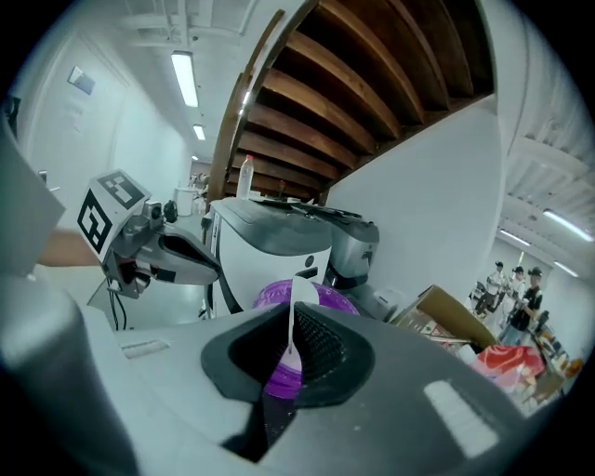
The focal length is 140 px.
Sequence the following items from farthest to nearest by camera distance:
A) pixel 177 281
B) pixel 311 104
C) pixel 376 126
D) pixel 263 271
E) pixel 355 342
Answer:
pixel 376 126 → pixel 311 104 → pixel 263 271 → pixel 177 281 → pixel 355 342

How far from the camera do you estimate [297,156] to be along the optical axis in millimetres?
1277

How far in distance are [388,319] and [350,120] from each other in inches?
59.77

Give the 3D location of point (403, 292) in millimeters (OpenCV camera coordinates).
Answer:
(927, 510, 985)

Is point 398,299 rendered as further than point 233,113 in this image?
No

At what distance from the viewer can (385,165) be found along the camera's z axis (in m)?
1.121

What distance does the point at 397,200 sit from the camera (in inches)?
41.60

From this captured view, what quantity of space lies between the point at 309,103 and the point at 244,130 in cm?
54.4

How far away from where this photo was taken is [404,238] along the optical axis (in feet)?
3.316

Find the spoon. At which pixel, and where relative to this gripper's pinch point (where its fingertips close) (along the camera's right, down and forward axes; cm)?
[305, 292], offset (1.7, 0.2, 1.9)

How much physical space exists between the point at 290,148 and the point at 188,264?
135.9 centimetres

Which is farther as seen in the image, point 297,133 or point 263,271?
point 297,133

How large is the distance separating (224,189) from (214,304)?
1.170m

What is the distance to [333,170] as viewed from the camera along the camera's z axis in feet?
5.036

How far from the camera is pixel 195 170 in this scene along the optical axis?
11.449ft

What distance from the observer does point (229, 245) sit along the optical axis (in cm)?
49.1

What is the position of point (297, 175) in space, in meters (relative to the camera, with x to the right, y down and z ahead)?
(0.022, -0.684, 1.592)

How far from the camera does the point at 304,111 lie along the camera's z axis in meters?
0.796
